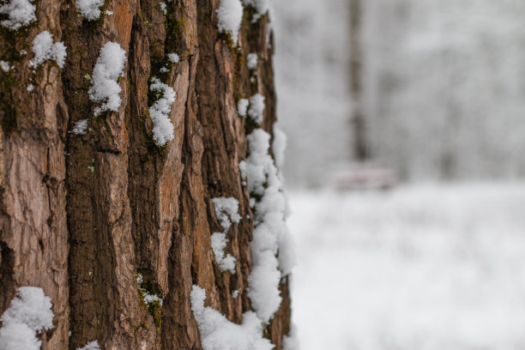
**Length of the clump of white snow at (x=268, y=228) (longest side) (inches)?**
7.9in

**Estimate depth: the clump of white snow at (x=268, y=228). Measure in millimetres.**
557mm

